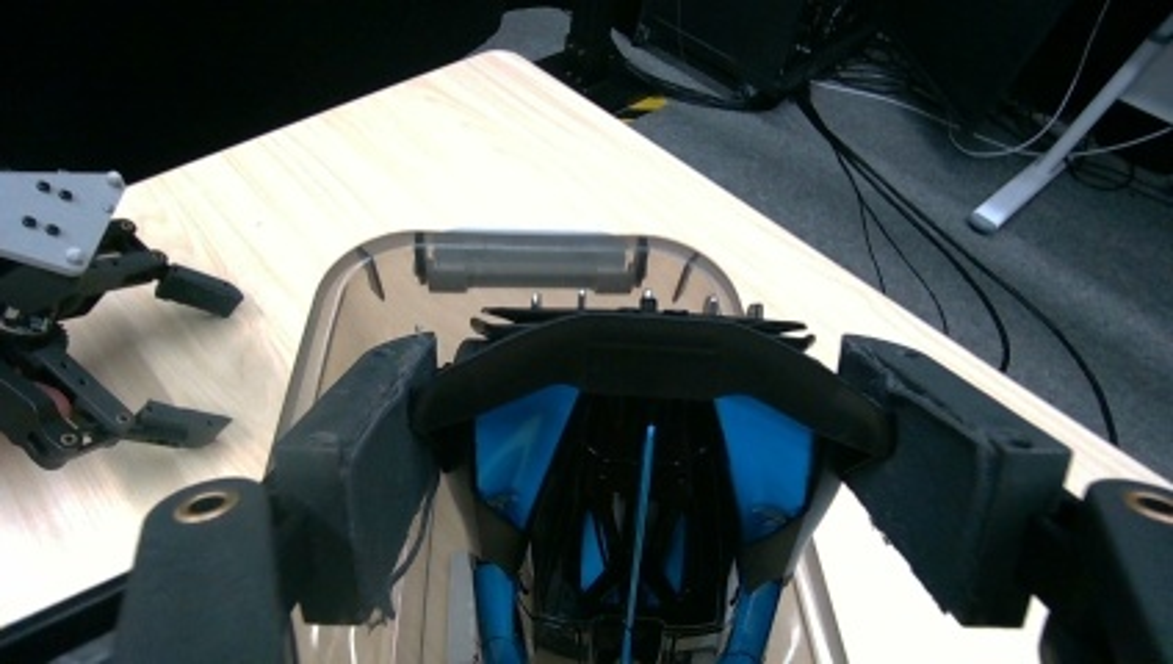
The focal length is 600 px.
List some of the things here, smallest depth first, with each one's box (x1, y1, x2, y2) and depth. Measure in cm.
1. clear plastic bin: [279, 232, 844, 664], 25.3 cm
2. black cable: [797, 94, 1118, 445], 148.0 cm
3. white metal table leg: [968, 14, 1173, 232], 157.0 cm
4. black cable: [1129, 177, 1173, 205], 164.9 cm
5. black cable: [1065, 155, 1137, 191], 167.0 cm
6. black cable: [622, 58, 772, 111], 168.8 cm

